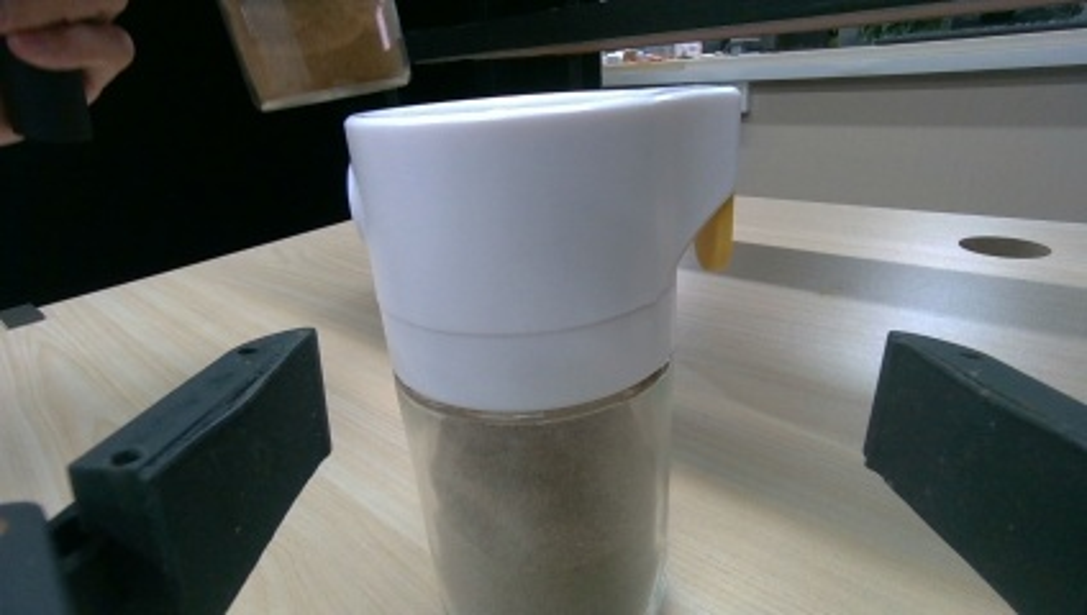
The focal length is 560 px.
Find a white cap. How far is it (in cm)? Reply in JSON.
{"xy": [534, 198], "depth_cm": 9.5}
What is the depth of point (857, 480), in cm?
23.5
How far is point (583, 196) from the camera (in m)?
0.10
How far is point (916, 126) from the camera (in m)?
1.39
